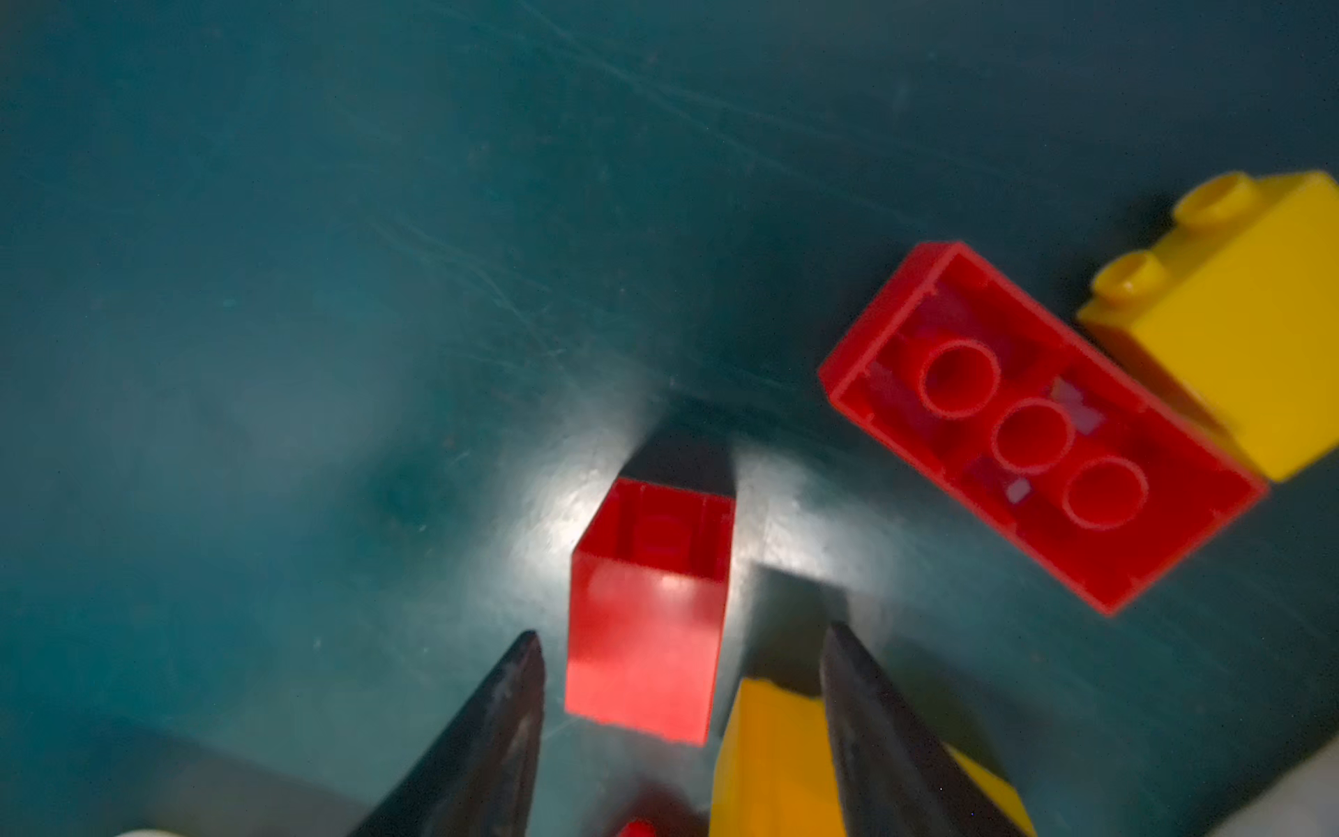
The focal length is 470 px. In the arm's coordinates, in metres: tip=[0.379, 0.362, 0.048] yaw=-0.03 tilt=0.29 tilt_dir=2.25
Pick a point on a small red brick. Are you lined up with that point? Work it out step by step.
Small red brick: at (649, 630)
Where the gripper would land: (668, 653)
Error right in the image ≈ -0.004 m
Error up in the image ≈ 0.005 m
Image right, in the arm's axes = (cos(yaw), sin(yaw)) = (cos(-0.03), sin(-0.03)) = (1.000, -0.030)
Image up, in the arm's axes = (-sin(yaw), cos(yaw)) = (0.030, 1.000)
Move = error right × image right + error up × image up = -0.004 × (1.000, -0.030) + 0.005 × (0.030, 1.000) = (-0.004, 0.005) m
New position = tip + move = (0.379, 0.362) + (-0.004, 0.005) = (0.375, 0.367) m
Distance to move = √((-0.004)² + 0.005²) = 0.006 m
Lined up (within 0.02 m)? 0.006 < 0.02, so yes
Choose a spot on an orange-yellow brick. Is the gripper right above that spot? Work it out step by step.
Orange-yellow brick: at (768, 754)
Where the gripper would land: (668, 653)
Error right in the image ≈ 0.021 m
Error up in the image ≈ -0.030 m
Image right, in the arm's axes = (cos(yaw), sin(yaw)) = (cos(-0.03), sin(-0.03)) = (1.000, -0.030)
Image up, in the arm's axes = (-sin(yaw), cos(yaw)) = (0.030, 1.000)
Move = error right × image right + error up × image up = 0.021 × (1.000, -0.030) + (-0.030) × (0.030, 1.000) = (0.020, -0.031) m
New position = tip + move = (0.379, 0.362) + (0.020, -0.031) = (0.399, 0.331) m
Distance to move = √(0.020² + (-0.031)²) = 0.037 m
Lined up (within 0.02 m)? 0.037 ≥ 0.02, so no
